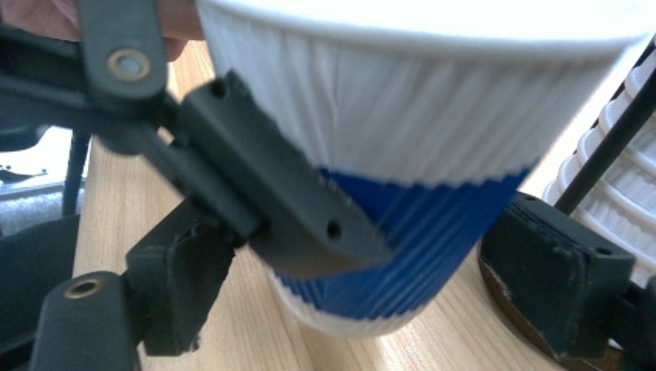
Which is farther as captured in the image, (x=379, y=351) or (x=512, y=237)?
(x=379, y=351)

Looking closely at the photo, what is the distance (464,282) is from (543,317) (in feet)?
0.345

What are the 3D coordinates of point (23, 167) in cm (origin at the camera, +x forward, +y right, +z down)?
(109.4, -99.4, -5.6)

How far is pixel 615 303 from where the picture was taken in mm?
63

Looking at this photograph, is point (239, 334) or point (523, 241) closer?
point (523, 241)

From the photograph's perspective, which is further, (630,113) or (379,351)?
(379,351)

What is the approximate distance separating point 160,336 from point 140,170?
177mm

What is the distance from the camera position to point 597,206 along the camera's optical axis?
0.404 ft

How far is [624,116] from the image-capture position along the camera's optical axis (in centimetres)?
10.5

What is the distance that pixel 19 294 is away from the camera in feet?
0.622

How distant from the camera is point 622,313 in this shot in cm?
6.2

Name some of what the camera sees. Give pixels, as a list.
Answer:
- cup (403, 255)

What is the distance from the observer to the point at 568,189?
12.5cm

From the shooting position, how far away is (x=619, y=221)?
11.7 centimetres

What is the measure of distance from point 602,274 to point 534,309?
0.017 m

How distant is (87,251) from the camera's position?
6.53 inches

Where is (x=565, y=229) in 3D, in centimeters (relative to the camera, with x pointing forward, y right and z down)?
(7.1, 5.0, 0.9)
